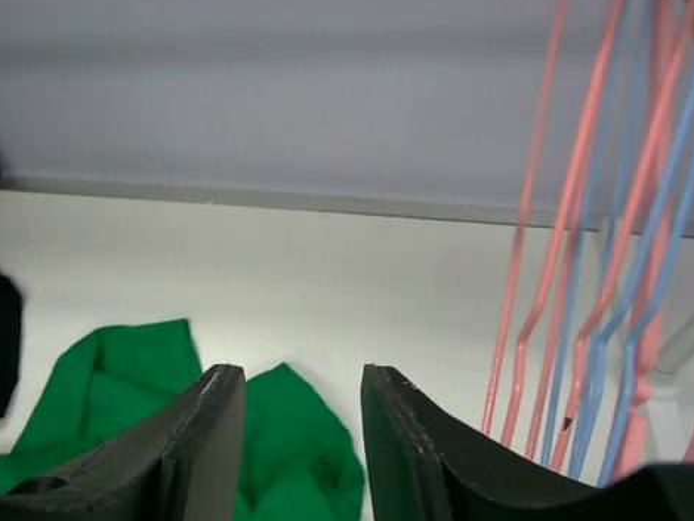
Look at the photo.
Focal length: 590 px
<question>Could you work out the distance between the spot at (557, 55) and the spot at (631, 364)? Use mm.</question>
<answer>387 mm</answer>
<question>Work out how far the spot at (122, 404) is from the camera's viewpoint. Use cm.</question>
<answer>55 cm</answer>
